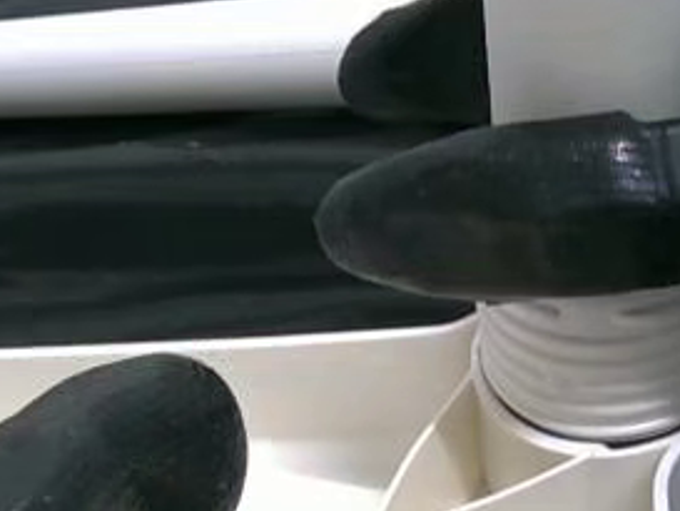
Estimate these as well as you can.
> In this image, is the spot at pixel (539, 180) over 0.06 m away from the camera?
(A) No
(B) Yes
(B) Yes
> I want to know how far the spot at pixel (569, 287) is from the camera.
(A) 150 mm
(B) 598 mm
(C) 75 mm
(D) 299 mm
(A) 150 mm
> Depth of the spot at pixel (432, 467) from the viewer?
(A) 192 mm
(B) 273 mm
(A) 192 mm
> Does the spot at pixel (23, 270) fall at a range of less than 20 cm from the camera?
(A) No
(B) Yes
(A) No
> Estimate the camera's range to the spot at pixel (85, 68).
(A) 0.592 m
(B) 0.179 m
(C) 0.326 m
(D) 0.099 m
(C) 0.326 m
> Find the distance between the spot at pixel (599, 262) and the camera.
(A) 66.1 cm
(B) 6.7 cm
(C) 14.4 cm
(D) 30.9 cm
(C) 14.4 cm
